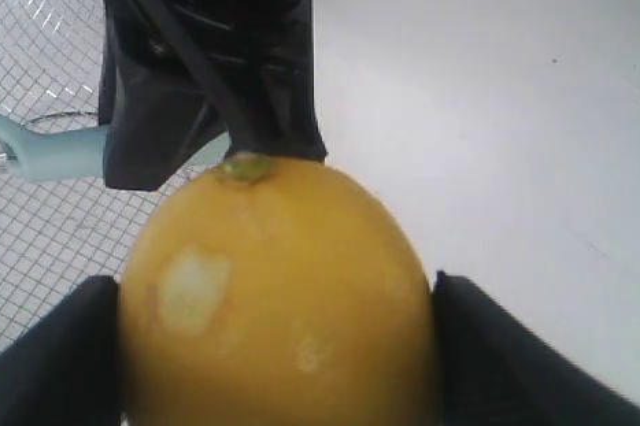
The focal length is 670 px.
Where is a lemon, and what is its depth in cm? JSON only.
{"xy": [277, 323], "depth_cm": 9.1}
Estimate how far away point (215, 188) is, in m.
0.104
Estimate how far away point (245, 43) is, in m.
0.172
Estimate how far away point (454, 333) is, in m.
0.103
